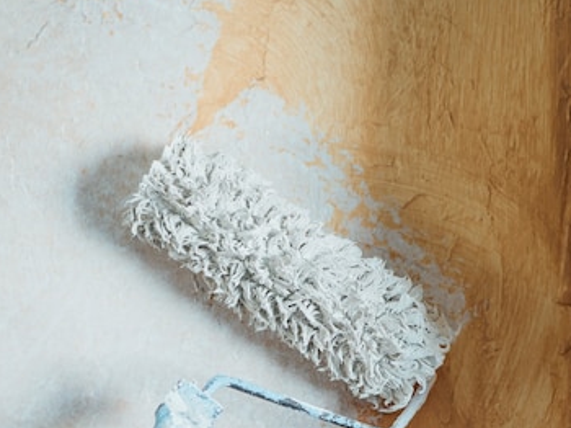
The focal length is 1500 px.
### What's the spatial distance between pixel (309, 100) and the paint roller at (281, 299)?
14.7 centimetres

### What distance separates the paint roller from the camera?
94.0 centimetres

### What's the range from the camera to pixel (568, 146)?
98.5 centimetres

